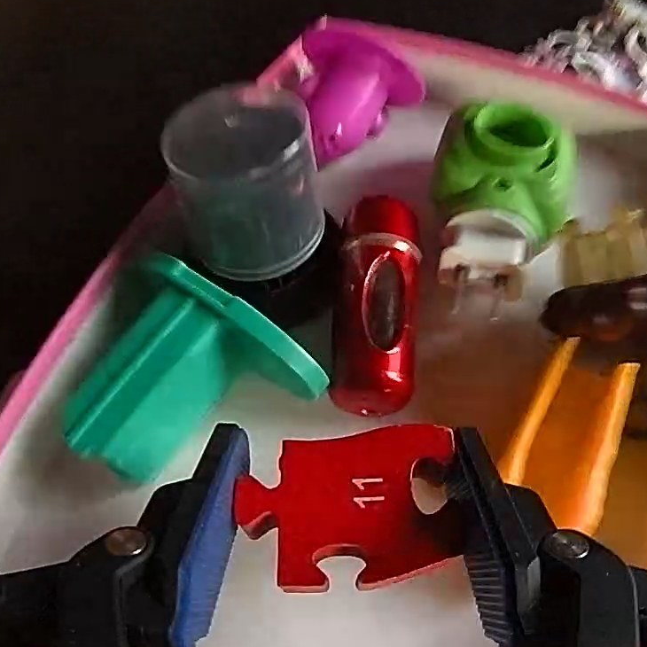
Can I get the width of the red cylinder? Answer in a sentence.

Side to side, the width of the red cylinder is about 0.9 in.

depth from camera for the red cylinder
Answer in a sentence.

The depth of the red cylinder is 6.5 in.

